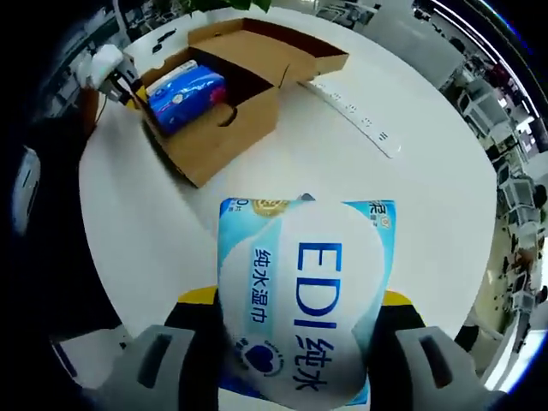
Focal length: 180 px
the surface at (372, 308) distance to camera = 6 centimeters
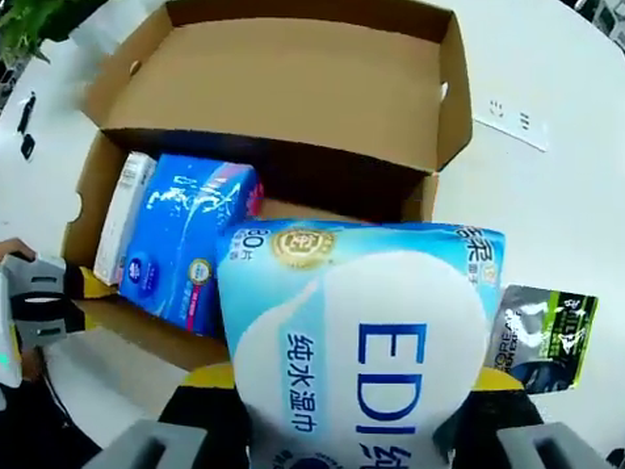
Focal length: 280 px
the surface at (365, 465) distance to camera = 6 centimeters
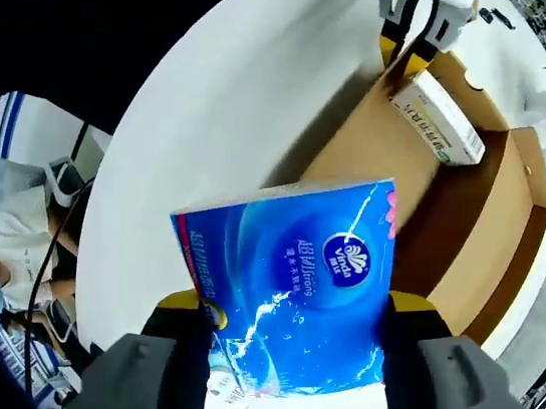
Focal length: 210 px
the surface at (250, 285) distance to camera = 7 centimeters
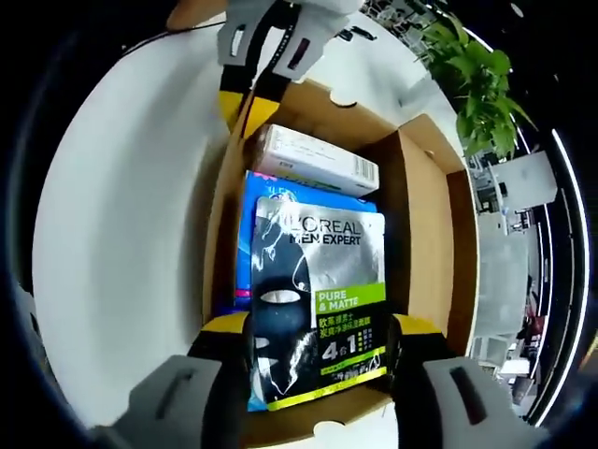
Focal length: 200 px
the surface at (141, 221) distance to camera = 13 centimeters
